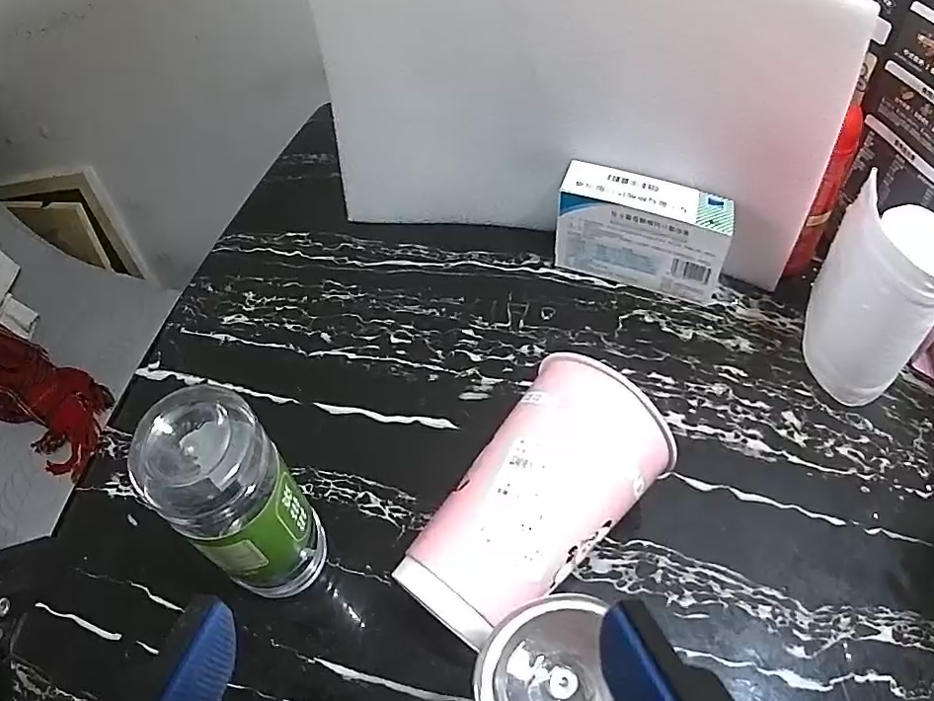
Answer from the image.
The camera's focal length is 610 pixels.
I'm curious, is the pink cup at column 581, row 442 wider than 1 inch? yes
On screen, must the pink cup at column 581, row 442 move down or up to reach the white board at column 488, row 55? up
